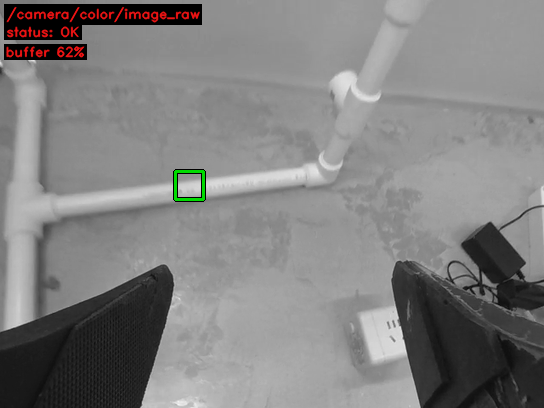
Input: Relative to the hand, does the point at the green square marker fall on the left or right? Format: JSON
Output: {"answer": "left"}
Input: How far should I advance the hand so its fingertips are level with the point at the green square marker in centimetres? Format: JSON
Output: {"answer_cm": 24.0}
